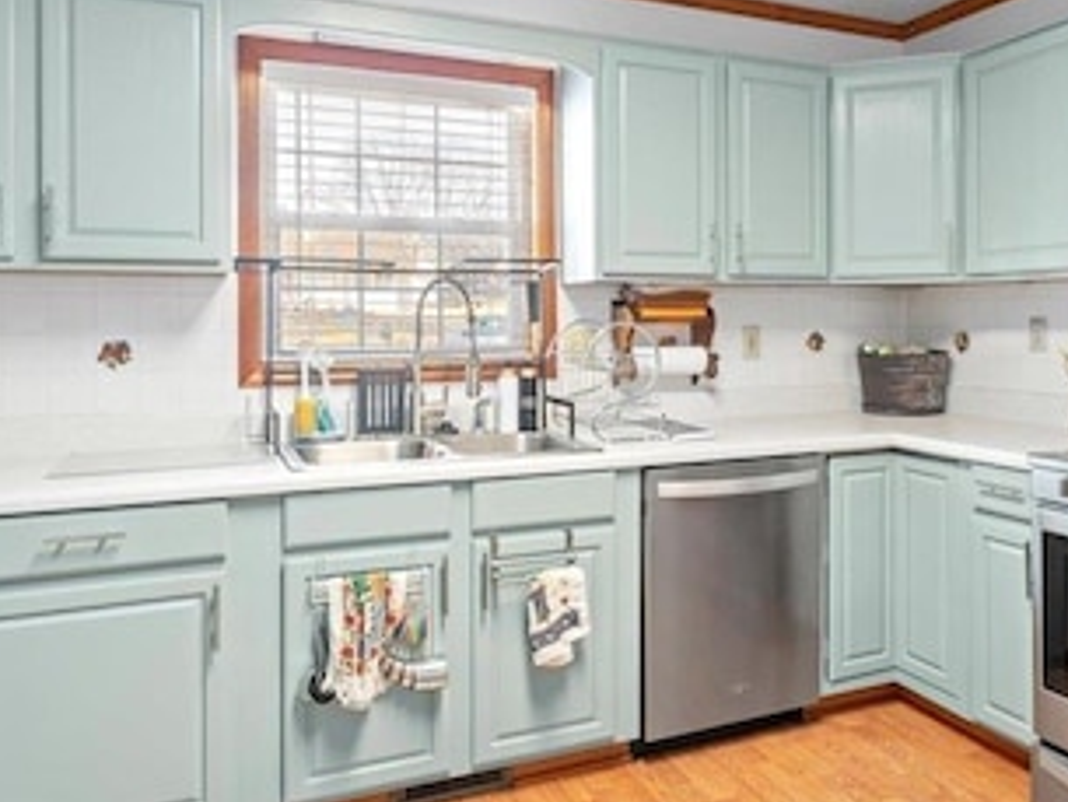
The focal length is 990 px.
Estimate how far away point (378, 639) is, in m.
2.410
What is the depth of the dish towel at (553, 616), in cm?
263.7
